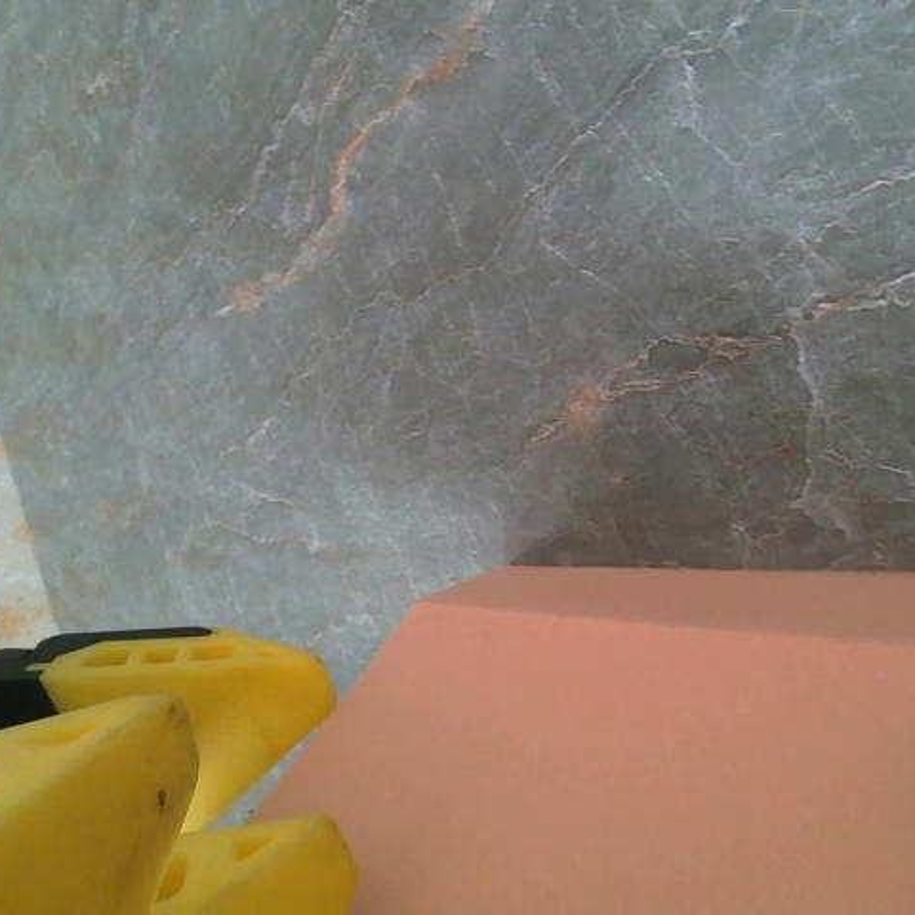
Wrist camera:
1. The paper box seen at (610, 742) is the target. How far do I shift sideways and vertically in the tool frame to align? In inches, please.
right: 0.3 inches, then down: 1.3 inches
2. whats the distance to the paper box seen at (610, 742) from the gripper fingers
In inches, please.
1.8 inches
